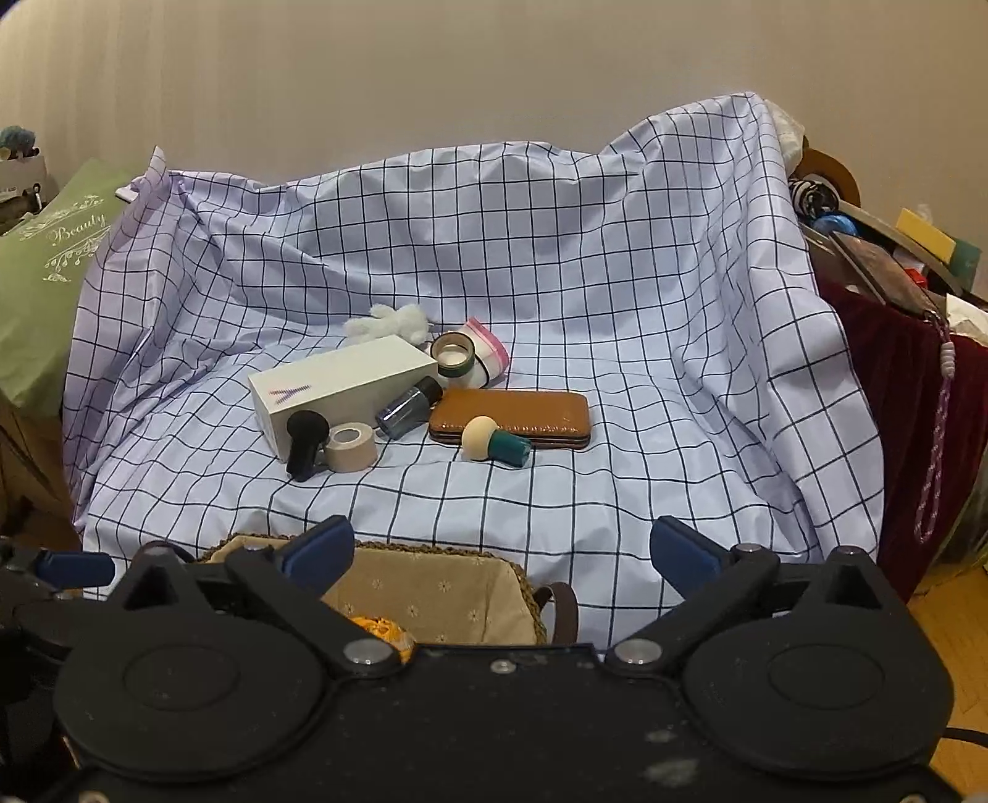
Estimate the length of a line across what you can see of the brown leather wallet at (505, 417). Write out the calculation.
Actual span ≈ 15.1 cm
Endpoints: (431, 415), (590, 420)
Span in pixels = sqrt((590 - 431)^2 + (420 - 415)^2) = 159 px
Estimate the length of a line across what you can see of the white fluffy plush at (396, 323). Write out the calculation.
Actual span ≈ 11.1 cm
Endpoints: (346, 322), (429, 325)
Span in pixels = sqrt((429 - 346)^2 + (325 - 322)^2) = 83 px
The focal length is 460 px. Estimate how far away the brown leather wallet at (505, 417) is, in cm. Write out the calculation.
Distance from the camera = focal length * actual span / span in pixels = 460 * 15.1 / 159 = 43.7 cm
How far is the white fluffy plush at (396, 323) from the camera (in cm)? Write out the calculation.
Distance from the camera = focal length * actual span / span in pixels = 460 * 11.1 / 83 = 61.5 cm
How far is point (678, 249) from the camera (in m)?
0.58
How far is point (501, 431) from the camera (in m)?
0.39
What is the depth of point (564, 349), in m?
0.61
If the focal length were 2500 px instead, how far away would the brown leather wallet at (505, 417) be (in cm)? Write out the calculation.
Distance from the camera = focal length * actual span / span in pixels = 2500 * 15.1 / 159 = 237.4 cm
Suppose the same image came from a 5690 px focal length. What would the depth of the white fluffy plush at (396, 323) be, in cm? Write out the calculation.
Distance from the camera = focal length * actual span / span in pixels = 5690 * 11.1 / 83 = 761.0 cm
